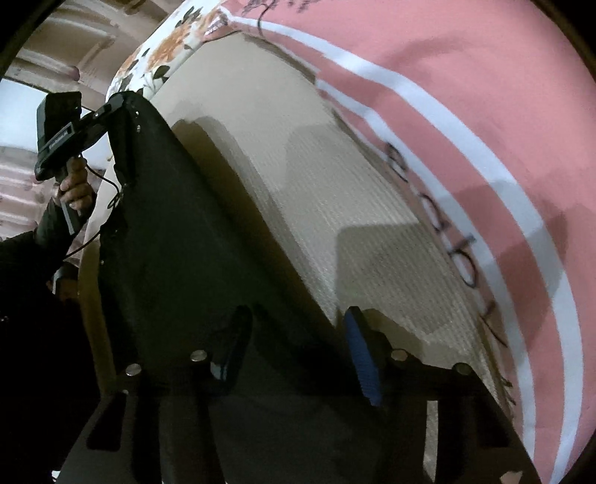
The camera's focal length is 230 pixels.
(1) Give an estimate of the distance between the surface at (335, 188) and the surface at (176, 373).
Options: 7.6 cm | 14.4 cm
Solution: 14.4 cm
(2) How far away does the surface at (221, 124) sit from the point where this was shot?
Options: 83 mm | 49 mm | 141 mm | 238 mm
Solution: 238 mm
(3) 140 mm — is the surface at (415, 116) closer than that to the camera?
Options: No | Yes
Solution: Yes
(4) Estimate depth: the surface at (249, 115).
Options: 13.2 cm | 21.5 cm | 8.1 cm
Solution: 21.5 cm
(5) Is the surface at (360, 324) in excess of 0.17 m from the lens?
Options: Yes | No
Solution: No
